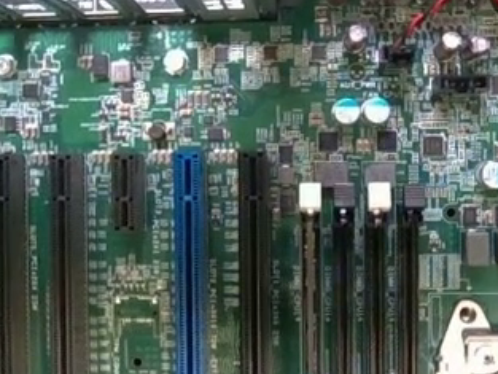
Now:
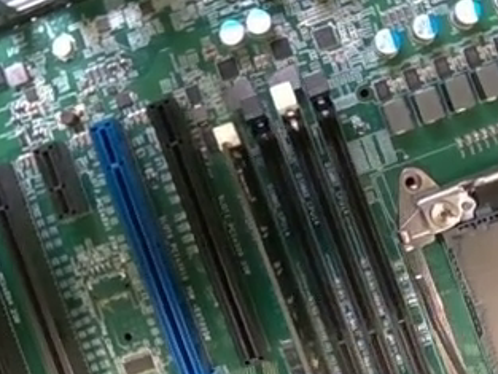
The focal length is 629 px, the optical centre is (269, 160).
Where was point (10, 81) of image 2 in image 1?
[111, 76]
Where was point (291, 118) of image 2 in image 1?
[377, 216]
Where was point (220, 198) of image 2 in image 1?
[275, 262]
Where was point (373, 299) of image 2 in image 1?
out of view
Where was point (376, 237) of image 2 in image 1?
[414, 355]
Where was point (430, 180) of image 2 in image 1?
[484, 319]
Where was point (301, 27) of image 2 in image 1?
[413, 127]
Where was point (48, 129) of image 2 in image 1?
[131, 135]
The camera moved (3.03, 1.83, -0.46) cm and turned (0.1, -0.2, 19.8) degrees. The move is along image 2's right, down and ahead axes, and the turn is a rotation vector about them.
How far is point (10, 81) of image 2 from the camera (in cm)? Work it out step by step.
In image 1: (111, 76)
Lens distortion: small
Corrected for the turn = (111, 76) rotated by (-0.1, 0.2, -19.8) degrees = (94, 135)
Parallax in x = 94 − 10 = 84 px
Pixels from centre = 94 − 269 = -175 px
Depth = (focal length × move right − pixels from centre × move ahead) / parallax = (629 × 3.03 − (-175) × (-0.46)) / 84 = (1905.87 − 80.5) / 84 = 1825.37 / 84 = 21.7 cm
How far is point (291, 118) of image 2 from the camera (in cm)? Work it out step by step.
In image 1: (377, 216)
Lens distortion: small
Corrected for the turn = (377, 216) rotated by (-0.1, 0.2, -19.8) degrees = (392, 177)
Parallax in x = 392 − 291 = 101 px
Pixels from centre = 392 − 269 = 123 px
Depth = (focal length × move right − pixels from centre × move ahead) / parallax = (629 × 3.03 − 123 × (-0.46)) / 101 = (1905.87 − (-56.58)) / 101 = 1962.45 / 101 = 19.4 cm
